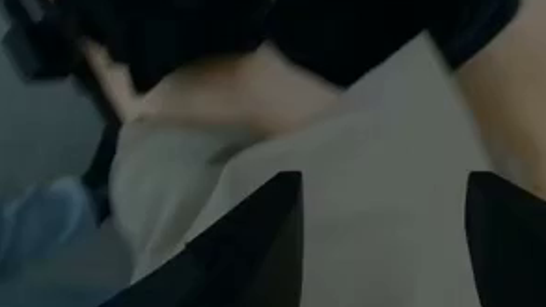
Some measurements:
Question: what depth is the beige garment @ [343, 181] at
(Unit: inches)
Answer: Estimated at 12.9 in.

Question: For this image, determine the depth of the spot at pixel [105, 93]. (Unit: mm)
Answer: Depth: 534 mm.

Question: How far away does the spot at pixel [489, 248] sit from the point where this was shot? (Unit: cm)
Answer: About 9.2 cm.

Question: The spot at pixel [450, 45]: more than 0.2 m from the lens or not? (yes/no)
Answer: yes

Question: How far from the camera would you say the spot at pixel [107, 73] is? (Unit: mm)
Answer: That's 529 mm.

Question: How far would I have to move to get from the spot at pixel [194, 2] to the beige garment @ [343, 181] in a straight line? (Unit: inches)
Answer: It comes to 7.4 in.

